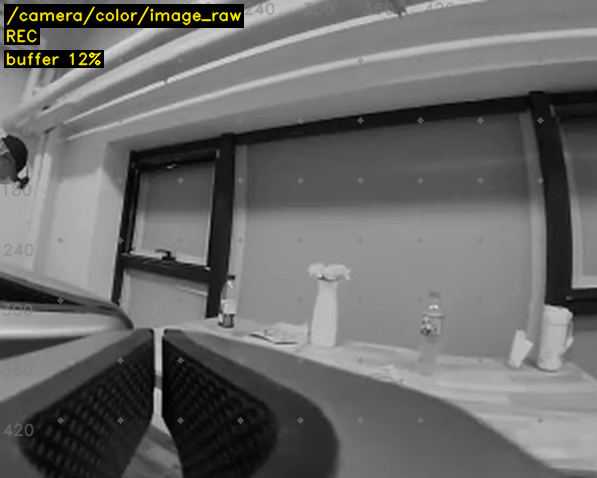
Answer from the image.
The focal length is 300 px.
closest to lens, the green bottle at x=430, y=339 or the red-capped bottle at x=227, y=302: the green bottle
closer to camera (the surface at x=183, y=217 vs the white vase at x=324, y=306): the white vase at x=324, y=306
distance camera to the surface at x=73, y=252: 5.8 ft
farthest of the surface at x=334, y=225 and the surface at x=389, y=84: the surface at x=334, y=225
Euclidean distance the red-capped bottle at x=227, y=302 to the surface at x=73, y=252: 4.8 ft
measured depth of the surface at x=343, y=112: 4.8 ft
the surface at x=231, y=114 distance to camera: 5.0 ft
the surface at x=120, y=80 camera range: 4.0 ft
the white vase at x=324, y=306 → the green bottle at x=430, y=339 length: 1.2 ft
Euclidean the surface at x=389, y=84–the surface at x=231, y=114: 2.6 ft
